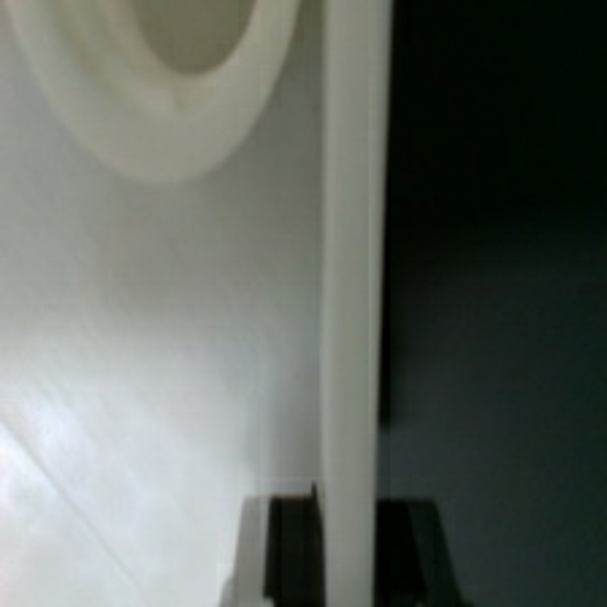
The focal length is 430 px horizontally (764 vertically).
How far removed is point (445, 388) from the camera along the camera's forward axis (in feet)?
0.379

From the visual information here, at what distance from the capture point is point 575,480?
12.1 centimetres

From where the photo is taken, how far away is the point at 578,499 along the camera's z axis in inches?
4.83

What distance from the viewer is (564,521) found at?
0.408 ft

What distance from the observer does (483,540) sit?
0.125 m
